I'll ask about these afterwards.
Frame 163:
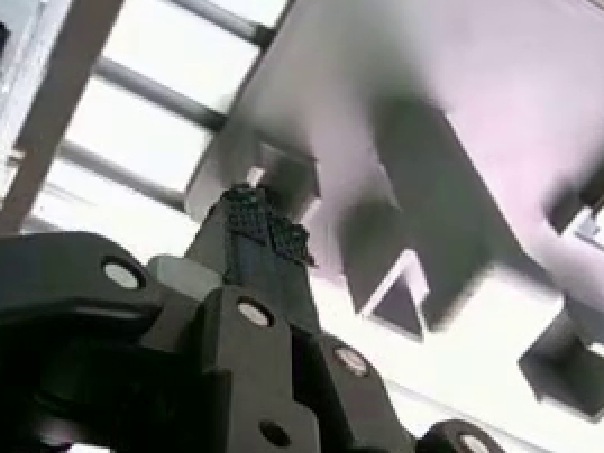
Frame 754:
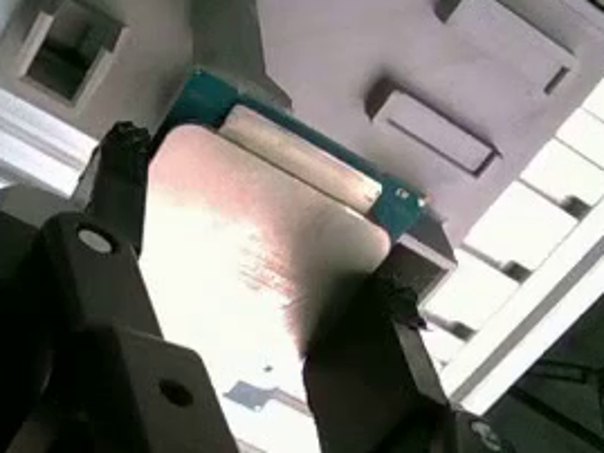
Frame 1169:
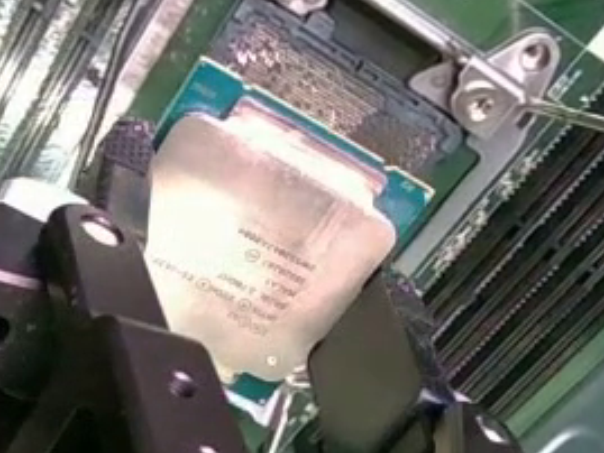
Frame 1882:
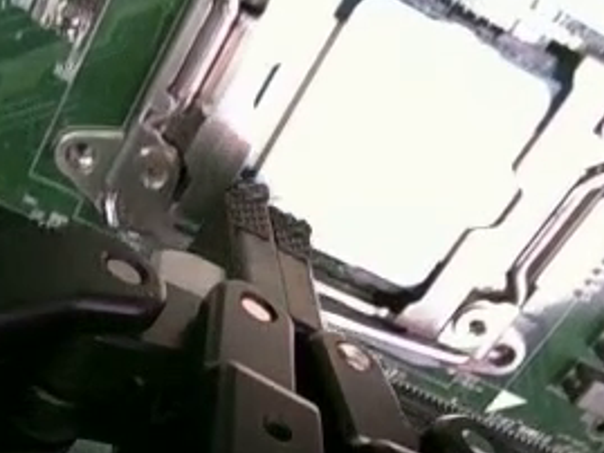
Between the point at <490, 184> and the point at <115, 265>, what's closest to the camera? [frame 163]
The point at <115, 265>.

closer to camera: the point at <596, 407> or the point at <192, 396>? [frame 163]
The point at <192, 396>.

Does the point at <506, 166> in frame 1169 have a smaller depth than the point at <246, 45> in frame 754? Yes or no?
Yes.

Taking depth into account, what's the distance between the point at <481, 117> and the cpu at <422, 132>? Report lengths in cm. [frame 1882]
1.0 cm.

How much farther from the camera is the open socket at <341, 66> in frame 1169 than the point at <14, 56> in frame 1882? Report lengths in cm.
2.5 cm.

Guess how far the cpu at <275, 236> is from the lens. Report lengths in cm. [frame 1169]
14.7 cm.

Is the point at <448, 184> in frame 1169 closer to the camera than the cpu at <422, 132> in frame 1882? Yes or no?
No.

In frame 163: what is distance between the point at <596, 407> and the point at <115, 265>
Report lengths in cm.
33.7 cm.

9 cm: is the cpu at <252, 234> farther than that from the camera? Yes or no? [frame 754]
Yes.

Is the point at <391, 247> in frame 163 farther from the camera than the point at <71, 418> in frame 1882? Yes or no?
Yes.

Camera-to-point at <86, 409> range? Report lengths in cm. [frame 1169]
8.4 cm.

